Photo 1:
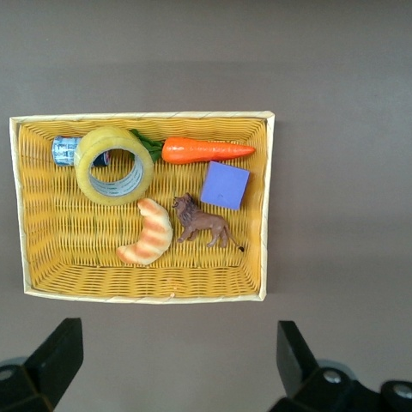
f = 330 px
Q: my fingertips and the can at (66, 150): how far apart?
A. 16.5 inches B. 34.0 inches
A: A.
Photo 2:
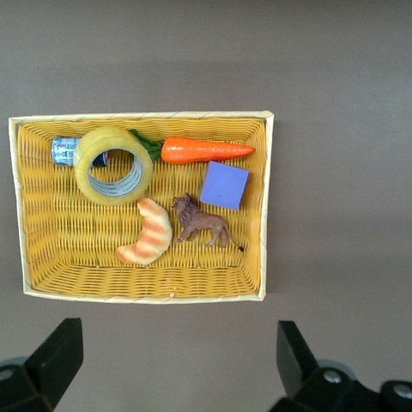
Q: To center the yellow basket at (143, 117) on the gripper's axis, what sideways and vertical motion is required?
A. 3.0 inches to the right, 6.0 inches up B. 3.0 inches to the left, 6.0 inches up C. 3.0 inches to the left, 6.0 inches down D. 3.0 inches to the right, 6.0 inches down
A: B.
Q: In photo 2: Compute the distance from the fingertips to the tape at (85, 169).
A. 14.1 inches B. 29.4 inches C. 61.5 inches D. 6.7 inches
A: A.
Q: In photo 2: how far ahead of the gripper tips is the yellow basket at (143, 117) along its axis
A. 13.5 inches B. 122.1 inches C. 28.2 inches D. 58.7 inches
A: A.
